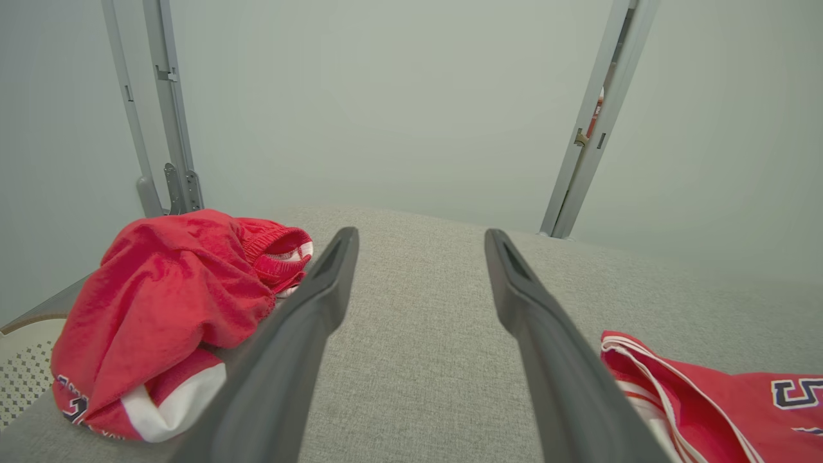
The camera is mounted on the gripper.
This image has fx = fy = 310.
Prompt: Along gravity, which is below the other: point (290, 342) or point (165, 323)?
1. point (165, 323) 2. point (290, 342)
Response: 1

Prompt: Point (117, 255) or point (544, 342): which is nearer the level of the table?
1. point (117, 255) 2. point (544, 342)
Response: 1

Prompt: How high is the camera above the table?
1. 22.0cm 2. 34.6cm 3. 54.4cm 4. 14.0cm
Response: 1

